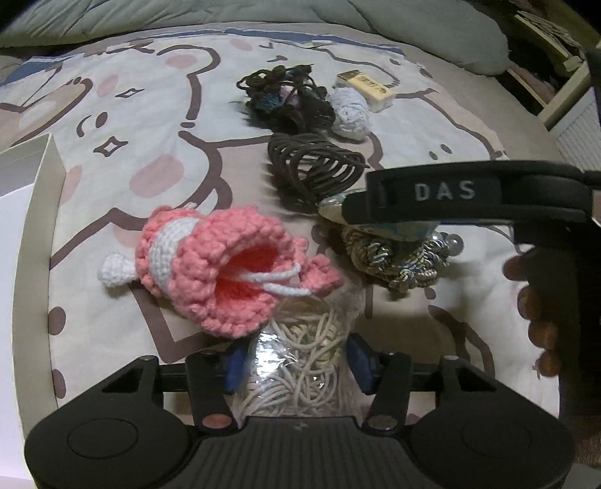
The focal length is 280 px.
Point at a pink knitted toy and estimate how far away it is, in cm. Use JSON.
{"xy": [203, 272], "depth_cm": 9.4}
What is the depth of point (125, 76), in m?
0.237
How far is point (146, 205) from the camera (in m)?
0.184
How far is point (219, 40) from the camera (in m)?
0.305
